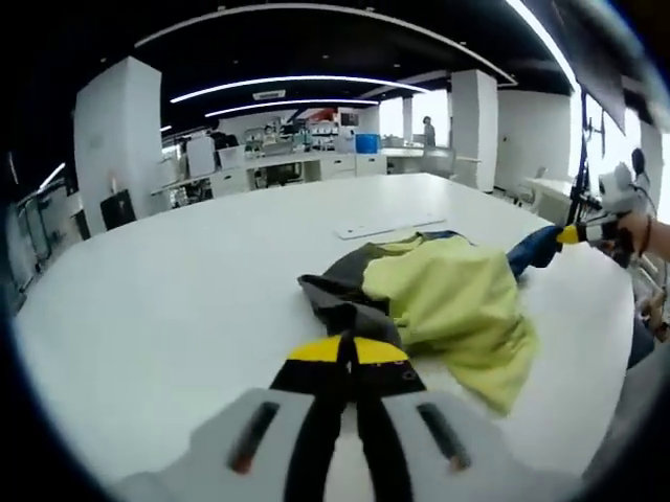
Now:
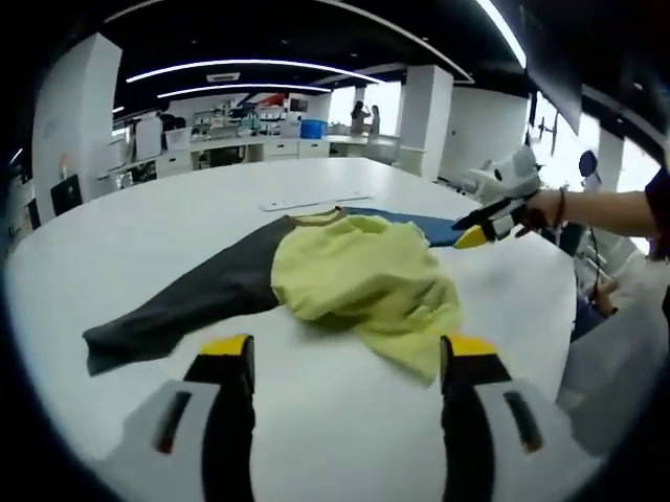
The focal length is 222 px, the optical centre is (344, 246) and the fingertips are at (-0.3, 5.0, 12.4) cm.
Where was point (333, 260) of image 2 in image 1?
[424, 293]
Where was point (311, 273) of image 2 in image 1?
[403, 303]
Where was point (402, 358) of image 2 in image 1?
[486, 390]
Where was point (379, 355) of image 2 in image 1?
[465, 386]
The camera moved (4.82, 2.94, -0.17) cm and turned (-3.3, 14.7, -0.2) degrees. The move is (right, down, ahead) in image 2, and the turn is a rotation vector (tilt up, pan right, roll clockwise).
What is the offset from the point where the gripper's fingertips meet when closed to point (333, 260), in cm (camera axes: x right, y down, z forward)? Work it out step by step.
Same point in image 1: (424, 293)
Lens distortion: too large to triangulate
Depth by eye ≈ 31.3 cm
Right of the camera = (x - centre x) · depth / focal length = (333 - 344) · 31.3 / 222 = -1.6 cm
Down from the camera = (y - centre y) · depth / focal length = (260 - 246) · 31.3 / 222 = 2.0 cm
From the fingertips = (right, down, depth) - fingertips = (-1.6, 2.0, 31.3) - (-0.3, 5.0, 12.4) = (-1.3, -3.0, 18.9) cm
Is that point where the fingertips would close? no
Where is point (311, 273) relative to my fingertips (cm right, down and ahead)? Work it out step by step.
Same point in image 1: (403, 303)
Lens distortion: too large to triangulate
Depth by eye ≈ 28.3 cm
Right of the camera = (x - centre x) · depth / focal length = (311 - 344) · 28.3 / 222 = -4.2 cm
Down from the camera = (y - centre y) · depth / focal length = (273 - 246) · 28.3 / 222 = 3.4 cm
From the fingertips = (right, down, depth) - fingertips = (-4.2, 3.4, 28.3) - (-0.3, 5.0, 12.4) = (-3.9, -1.6, 15.9) cm
Is that point where the fingertips would close? no
